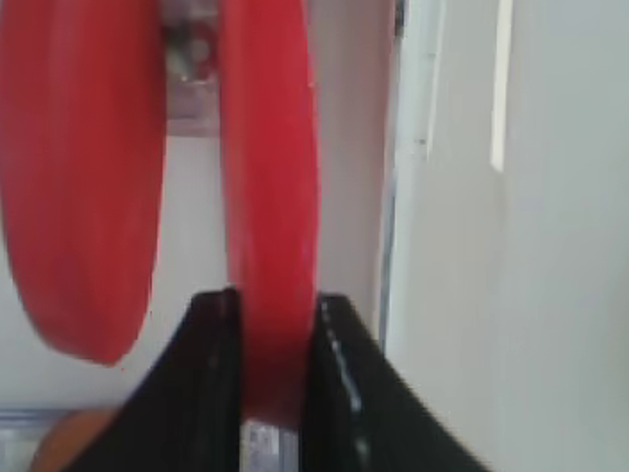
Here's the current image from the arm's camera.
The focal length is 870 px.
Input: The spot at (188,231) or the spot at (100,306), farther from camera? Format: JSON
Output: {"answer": "spot at (188,231)"}
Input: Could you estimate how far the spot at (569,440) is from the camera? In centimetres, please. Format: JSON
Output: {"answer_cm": 23.9}
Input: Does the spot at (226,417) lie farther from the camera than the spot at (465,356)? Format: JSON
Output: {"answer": false}
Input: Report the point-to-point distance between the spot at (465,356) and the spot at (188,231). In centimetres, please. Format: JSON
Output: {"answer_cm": 7.6}
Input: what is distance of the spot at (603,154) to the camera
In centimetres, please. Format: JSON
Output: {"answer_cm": 19.7}
